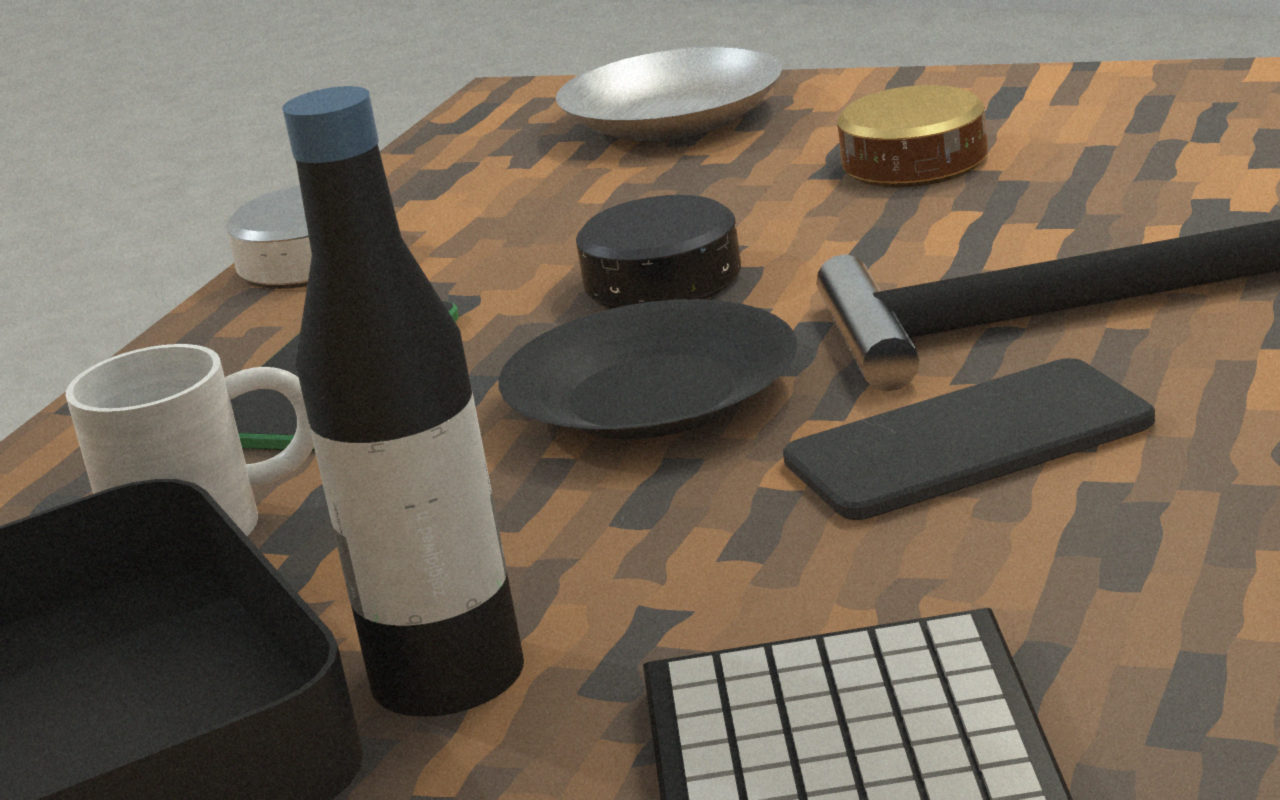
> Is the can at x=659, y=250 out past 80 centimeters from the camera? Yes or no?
yes
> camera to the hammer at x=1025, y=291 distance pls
approximately 104.8 centimeters
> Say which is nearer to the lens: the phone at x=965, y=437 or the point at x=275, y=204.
the phone at x=965, y=437
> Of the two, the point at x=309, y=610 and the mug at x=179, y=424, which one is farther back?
the mug at x=179, y=424
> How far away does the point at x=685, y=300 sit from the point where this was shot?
approximately 109.4 centimeters
